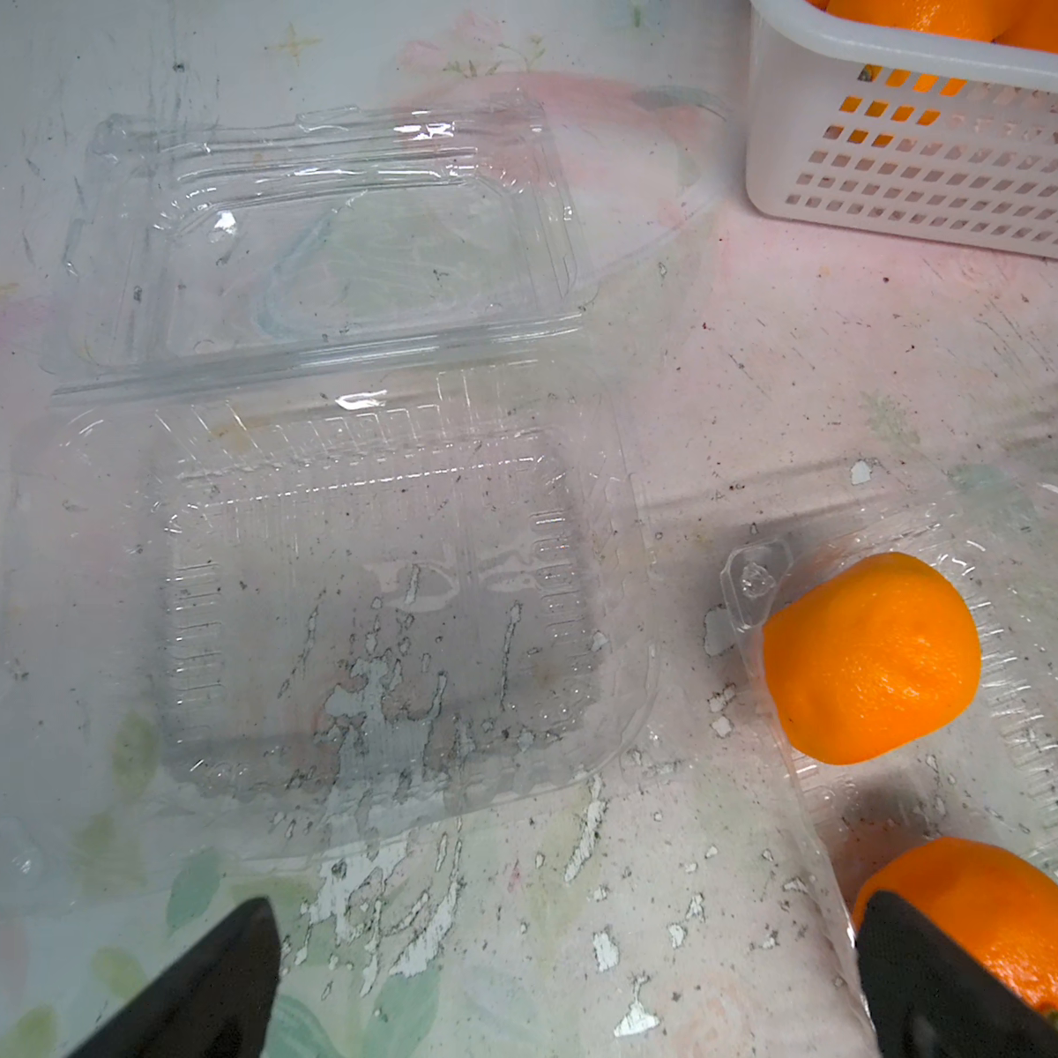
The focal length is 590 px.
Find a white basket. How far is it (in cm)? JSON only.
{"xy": [914, 134], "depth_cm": 24.8}
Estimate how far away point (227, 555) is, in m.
0.251
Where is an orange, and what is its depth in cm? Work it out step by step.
Pixel: (873, 651)
Opposite edges: (773, 700), (969, 614)
Size in the image = sqrt((969 - 773)^2 + (700 - 614)^2) = 214 px
Actual size ≈ 6.8 cm
Distance = focal length * actual size / size in the image = 590 * 6.8 / 214 = 18.7 cm
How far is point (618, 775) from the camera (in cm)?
23.7
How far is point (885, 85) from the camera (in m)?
0.229
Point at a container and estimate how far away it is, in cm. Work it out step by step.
Pixel: (326, 560)
Opposite edges: (279, 129), (319, 851)
Size in the image = sqrt((319 - 279)^2 + (851 - 129)^2) = 723 px
Actual size ≈ 32.6 cm
Distance = focal length * actual size / size in the image = 590 * 32.6 / 723 = 26.6 cm
